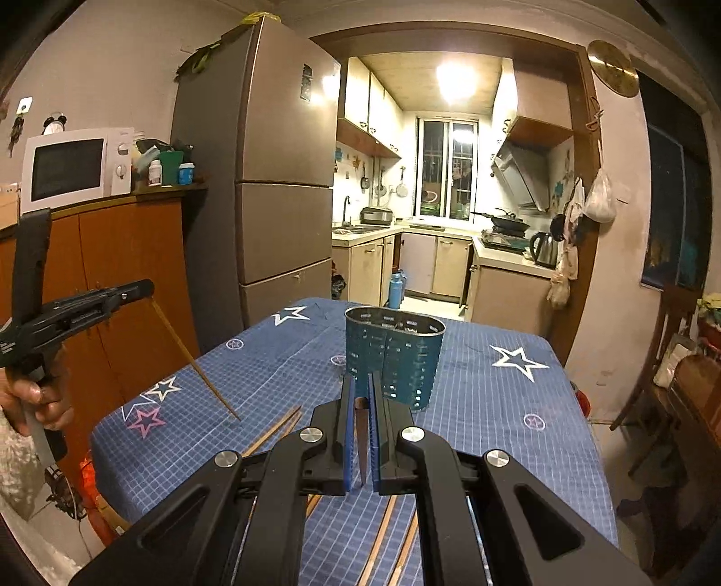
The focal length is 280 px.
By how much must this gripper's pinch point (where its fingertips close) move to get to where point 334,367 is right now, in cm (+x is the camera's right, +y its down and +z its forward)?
(-5.0, 8.3, 41.4)

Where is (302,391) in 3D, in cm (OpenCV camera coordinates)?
(-10.1, 14.8, 46.7)

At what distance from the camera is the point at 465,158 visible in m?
2.99

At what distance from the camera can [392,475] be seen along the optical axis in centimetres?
6.7

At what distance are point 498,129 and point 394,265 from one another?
1853 mm

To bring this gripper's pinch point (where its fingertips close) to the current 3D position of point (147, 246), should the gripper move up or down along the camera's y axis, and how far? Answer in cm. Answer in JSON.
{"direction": "up", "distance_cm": 24.2}

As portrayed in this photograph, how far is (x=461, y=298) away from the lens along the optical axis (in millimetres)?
3014

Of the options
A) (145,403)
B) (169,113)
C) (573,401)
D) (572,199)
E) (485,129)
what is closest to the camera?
(145,403)

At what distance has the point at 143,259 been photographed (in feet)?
2.37

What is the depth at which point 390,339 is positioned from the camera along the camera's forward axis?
39.6 centimetres

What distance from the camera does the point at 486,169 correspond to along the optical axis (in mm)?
2862

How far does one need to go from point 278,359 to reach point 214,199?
69.6 centimetres

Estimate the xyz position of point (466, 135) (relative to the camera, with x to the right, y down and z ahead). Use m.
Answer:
(1.362, -2.180, 2.844)

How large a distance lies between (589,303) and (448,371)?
1.10 meters

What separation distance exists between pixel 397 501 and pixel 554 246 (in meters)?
1.70

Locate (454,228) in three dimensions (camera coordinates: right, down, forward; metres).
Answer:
(1.155, -0.963, 3.162)

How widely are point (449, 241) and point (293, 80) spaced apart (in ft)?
7.93

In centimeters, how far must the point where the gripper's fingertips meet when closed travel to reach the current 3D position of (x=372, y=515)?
23.2

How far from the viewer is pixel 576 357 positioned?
114.2 centimetres

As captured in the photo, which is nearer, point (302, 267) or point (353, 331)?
point (353, 331)

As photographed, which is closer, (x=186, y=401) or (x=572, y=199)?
(x=186, y=401)

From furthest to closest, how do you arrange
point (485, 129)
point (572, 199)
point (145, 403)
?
point (485, 129) > point (572, 199) > point (145, 403)

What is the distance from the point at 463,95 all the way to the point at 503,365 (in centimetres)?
293.5

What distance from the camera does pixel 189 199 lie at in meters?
0.93

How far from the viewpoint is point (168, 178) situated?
0.72 metres

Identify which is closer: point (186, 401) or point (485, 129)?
point (186, 401)

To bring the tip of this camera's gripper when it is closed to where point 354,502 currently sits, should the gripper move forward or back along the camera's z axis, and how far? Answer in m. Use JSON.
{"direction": "forward", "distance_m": 0.137}
